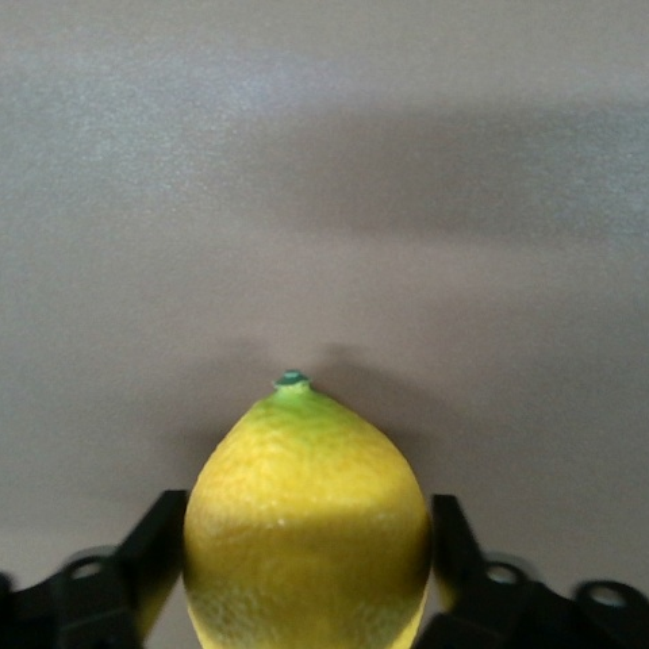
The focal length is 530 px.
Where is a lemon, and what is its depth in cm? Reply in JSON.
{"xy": [306, 517], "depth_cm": 11.6}
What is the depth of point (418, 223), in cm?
14.4
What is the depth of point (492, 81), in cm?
13.2
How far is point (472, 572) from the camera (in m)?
0.11
